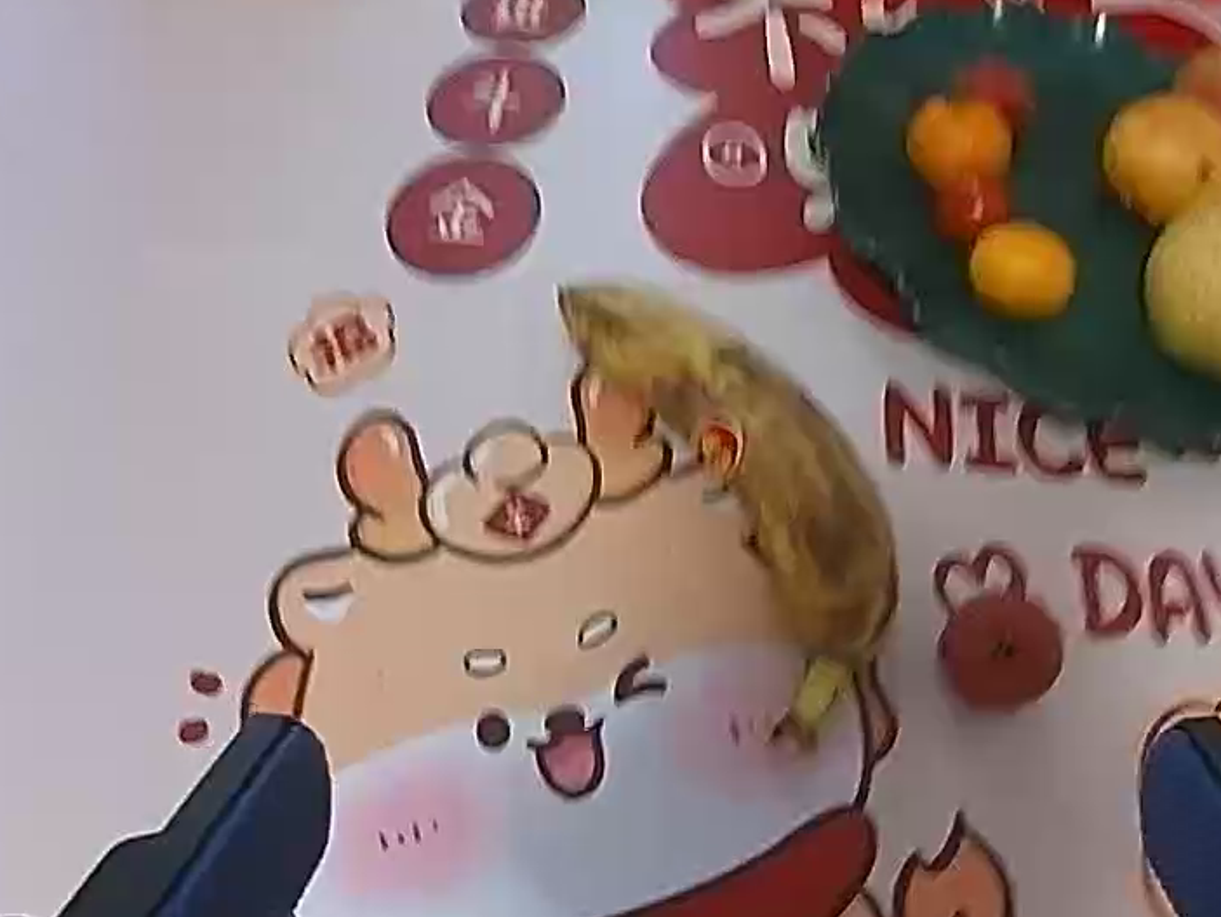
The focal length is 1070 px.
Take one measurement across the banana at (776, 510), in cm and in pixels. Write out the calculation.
Physical span ≈ 12.6 cm
Edge pixels: (658, 294), (863, 669)
Span in pixels = √((863 - 658)² + (669 - 294)²) = 427 px
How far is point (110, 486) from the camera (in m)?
0.295
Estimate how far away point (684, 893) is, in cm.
25.2
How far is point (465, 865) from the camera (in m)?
0.250
